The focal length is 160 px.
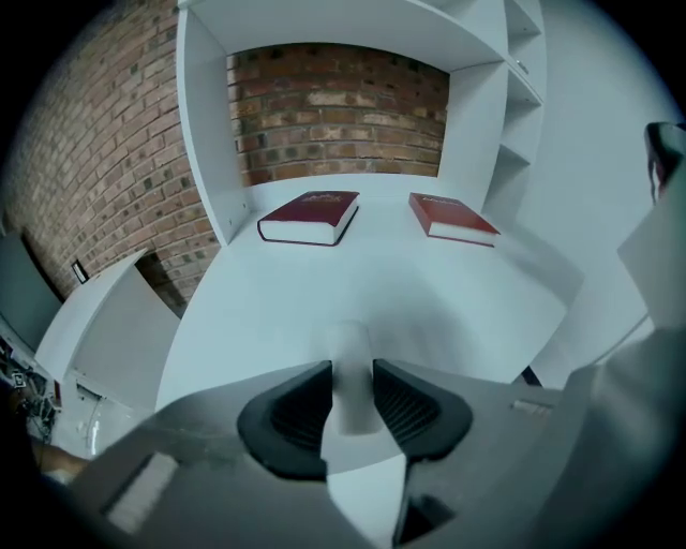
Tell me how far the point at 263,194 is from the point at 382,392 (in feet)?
1.779

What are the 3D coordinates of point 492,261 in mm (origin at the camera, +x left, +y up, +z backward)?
(-273, 31, -243)

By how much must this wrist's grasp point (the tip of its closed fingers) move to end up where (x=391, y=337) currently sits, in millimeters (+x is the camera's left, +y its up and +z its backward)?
(-36, -4, -39)

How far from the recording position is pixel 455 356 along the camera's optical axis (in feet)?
0.425

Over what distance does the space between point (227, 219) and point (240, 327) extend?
274 millimetres

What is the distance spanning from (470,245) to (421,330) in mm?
249

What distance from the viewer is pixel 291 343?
0.144 meters

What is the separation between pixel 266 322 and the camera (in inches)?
6.33

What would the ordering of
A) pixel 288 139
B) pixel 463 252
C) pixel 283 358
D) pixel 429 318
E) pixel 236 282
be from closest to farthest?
pixel 283 358
pixel 429 318
pixel 236 282
pixel 463 252
pixel 288 139

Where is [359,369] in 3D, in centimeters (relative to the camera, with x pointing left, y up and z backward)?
(-0.9, -6.4, -10.5)

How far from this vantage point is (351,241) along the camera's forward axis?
0.282 metres

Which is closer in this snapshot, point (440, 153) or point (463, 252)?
point (463, 252)

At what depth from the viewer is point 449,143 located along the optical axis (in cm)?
40.7

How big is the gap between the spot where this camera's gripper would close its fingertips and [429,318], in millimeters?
98

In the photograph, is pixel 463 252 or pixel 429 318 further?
pixel 463 252

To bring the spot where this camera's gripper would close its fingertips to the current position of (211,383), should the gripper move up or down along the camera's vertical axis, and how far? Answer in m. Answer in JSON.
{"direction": "down", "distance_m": 0.044}

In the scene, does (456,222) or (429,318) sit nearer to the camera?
(429,318)

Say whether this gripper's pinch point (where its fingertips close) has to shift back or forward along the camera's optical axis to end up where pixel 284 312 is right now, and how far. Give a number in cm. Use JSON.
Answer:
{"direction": "forward", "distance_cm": 6.1}

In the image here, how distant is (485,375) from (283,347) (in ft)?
0.638

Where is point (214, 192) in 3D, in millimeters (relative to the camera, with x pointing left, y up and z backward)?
(260, 168, -245)

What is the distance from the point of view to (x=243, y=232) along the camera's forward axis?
332 millimetres

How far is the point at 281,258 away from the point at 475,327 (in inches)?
11.02

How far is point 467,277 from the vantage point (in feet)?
0.694

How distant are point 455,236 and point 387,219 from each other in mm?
153

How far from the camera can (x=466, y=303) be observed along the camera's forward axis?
17.5 centimetres

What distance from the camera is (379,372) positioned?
9.7cm

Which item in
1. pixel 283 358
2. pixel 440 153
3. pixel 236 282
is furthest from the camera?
pixel 440 153
